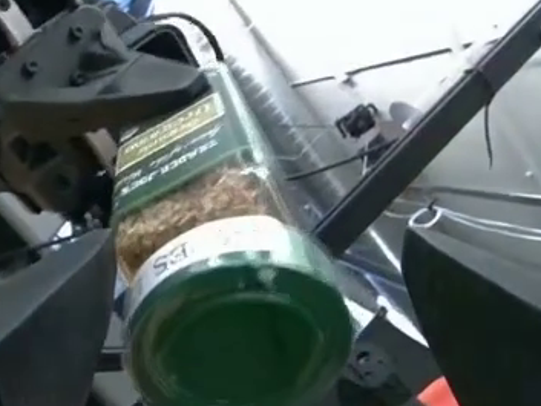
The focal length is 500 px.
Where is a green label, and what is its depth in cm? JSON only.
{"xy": [181, 147], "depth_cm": 13.2}
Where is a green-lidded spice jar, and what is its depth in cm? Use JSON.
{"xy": [239, 333], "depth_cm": 9.2}
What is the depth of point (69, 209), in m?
0.23
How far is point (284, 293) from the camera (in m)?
0.09
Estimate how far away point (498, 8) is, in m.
2.54
